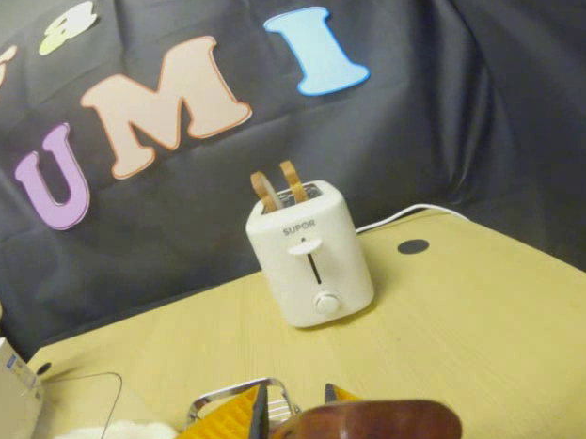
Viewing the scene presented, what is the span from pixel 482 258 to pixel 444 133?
1.293 feet

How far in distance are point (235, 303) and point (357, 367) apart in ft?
0.98

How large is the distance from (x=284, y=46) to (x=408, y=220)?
1.822 ft

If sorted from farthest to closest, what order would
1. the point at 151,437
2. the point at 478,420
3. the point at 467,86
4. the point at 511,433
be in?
the point at 467,86 → the point at 151,437 → the point at 478,420 → the point at 511,433

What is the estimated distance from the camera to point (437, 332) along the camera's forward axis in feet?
0.92

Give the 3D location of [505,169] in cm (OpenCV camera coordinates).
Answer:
(54.3, -17.5, 63.3)

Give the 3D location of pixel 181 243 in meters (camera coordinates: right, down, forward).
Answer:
(-0.272, 0.061, 0.699)

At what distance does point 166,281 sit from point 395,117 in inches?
28.13

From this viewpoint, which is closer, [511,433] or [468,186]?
[511,433]

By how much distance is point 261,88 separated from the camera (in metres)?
0.64

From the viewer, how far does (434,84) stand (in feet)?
2.02

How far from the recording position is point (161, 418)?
0.26m

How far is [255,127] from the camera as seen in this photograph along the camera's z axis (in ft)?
2.16

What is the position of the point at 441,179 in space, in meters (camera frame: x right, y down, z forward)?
(0.348, -0.121, 0.652)

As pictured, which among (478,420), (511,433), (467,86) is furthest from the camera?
(467,86)

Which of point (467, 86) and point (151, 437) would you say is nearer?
point (151, 437)

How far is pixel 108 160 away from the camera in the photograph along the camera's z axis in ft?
2.10

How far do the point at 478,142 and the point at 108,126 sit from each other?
906mm

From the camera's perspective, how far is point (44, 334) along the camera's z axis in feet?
2.15

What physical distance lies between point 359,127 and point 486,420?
2.095 feet

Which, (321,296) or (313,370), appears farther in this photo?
(321,296)

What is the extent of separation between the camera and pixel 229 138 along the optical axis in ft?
2.17

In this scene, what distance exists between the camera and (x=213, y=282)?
727mm
